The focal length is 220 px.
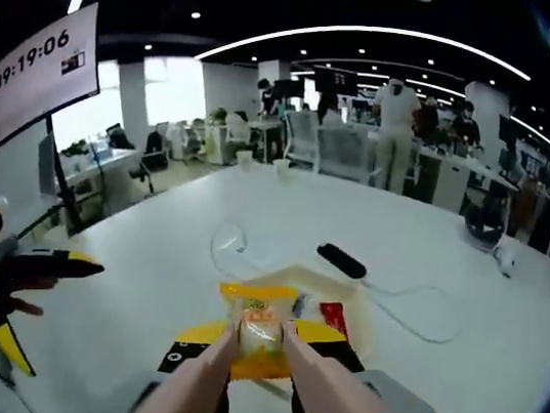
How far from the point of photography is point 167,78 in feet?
13.261

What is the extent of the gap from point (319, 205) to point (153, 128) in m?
4.931

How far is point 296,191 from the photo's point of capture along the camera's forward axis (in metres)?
0.768

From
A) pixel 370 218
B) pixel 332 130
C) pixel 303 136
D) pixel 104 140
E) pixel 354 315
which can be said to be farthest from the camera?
pixel 104 140

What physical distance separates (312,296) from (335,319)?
6.0cm

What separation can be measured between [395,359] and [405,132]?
2.126 metres

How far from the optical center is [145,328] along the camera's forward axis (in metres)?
0.257

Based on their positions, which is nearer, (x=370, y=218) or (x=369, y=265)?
(x=369, y=265)

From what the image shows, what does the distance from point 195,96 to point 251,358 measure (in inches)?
232.57

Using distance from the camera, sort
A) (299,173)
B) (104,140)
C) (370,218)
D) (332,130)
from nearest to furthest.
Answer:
1. (370,218)
2. (299,173)
3. (332,130)
4. (104,140)

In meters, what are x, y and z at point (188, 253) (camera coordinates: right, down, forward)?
(-0.188, 0.102, 0.440)

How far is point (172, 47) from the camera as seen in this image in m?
3.672

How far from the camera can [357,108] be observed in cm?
573.8

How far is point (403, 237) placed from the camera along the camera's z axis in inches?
19.69

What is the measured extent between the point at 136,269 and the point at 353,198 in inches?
26.74

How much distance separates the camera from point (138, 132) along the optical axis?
393.9cm

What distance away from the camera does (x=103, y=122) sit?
10.468 ft

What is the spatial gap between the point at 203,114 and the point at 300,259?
5.708 meters

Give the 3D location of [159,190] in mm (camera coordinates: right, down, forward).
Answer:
(-1708, -265, 2890)

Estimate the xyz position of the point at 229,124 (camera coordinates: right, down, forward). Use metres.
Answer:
(-0.723, -1.361, 3.346)

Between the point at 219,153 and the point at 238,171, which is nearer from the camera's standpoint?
the point at 238,171

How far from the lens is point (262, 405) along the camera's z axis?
0.174 meters

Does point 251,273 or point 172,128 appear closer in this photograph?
point 251,273
